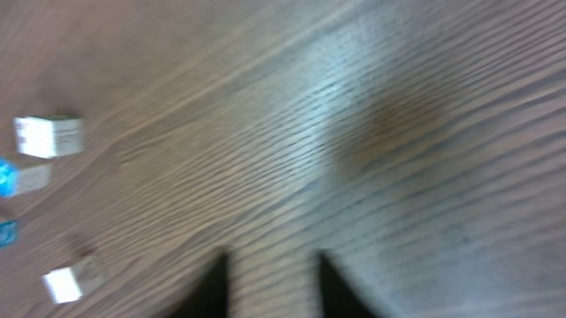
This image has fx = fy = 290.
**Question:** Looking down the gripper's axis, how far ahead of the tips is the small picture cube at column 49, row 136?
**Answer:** 5.6 in

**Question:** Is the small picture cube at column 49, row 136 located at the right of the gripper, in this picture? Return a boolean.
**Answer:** false

